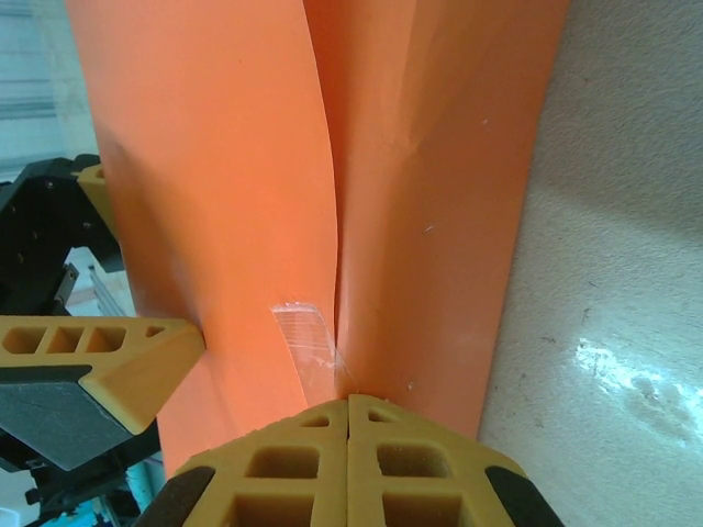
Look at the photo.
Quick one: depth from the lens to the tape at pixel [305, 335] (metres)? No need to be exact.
Depth: 0.10 m.
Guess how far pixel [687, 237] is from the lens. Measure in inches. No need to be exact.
Close to 4 in.
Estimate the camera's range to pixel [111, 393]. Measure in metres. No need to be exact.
0.13 m or so.
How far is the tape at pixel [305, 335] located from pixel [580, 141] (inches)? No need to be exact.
3 in or so.
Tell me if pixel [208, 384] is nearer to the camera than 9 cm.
No.
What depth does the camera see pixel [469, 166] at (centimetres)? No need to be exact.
Maybe 8 cm.
